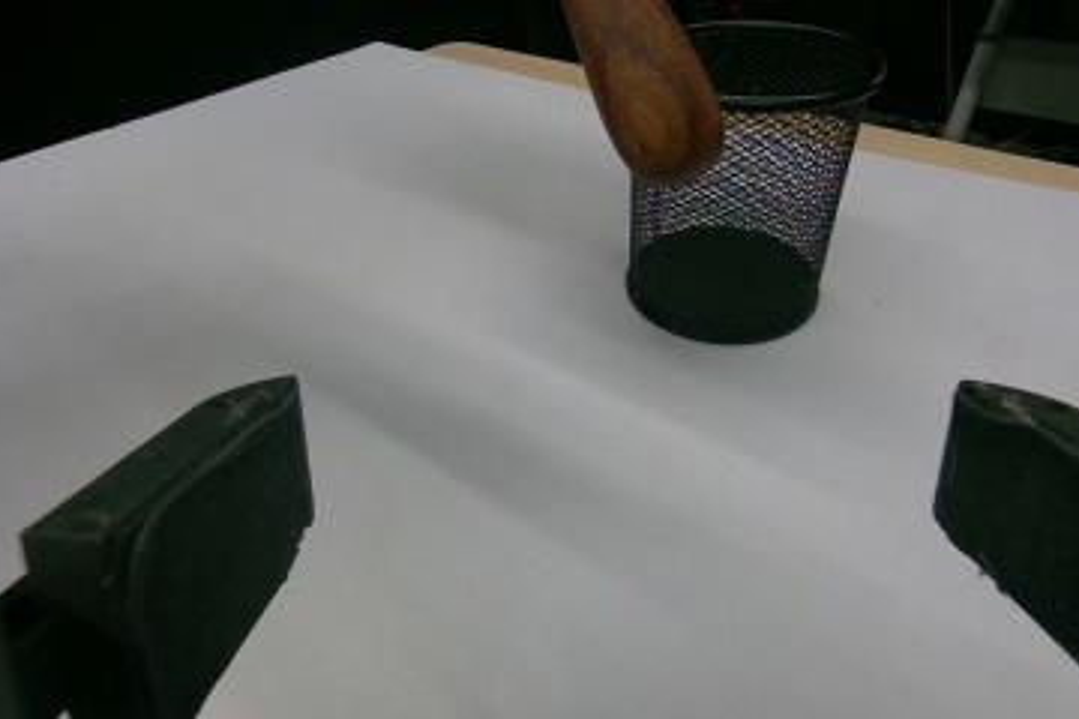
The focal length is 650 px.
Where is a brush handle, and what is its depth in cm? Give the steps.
Pixel: (645, 73)
Edges: (599, 101), (700, 63)
Apparent size = sqrt((700 - 599)**2 + (101 - 63)**2) = 108 px
Physical size ~ 2.6 cm
Distance = focal length * physical size / apparent size = 650 * 2.6 / 108 = 15.6 cm
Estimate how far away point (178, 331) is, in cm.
28.1
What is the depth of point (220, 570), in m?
0.064
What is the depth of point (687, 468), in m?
0.213
